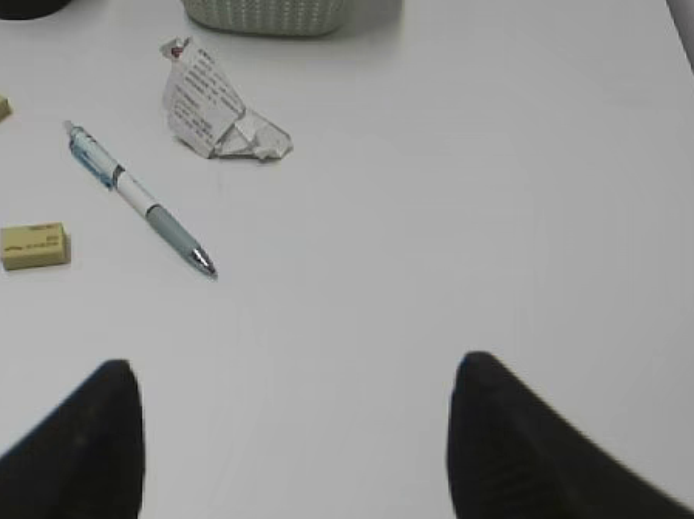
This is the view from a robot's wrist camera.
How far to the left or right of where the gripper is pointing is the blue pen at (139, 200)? Left 8.6 cm.
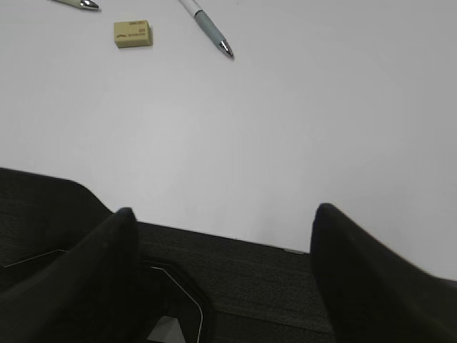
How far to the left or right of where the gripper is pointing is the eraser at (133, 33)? Left 8.1 cm.
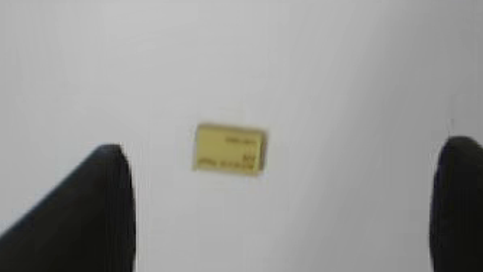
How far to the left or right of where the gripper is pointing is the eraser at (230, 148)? Left 2.3 cm.
